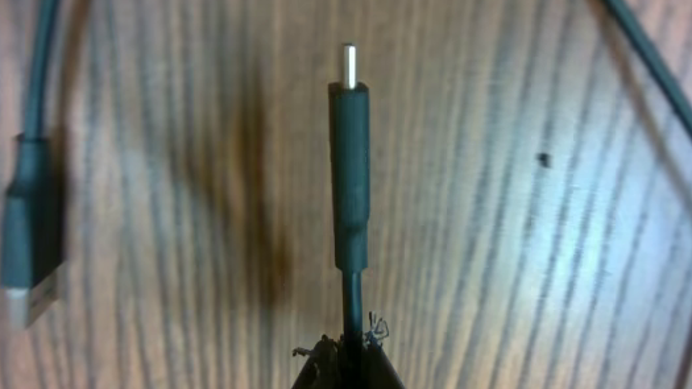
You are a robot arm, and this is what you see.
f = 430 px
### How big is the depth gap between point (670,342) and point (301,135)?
2.5 centimetres.

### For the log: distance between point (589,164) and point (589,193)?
0.9 centimetres.

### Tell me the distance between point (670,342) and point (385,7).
14.1 centimetres.

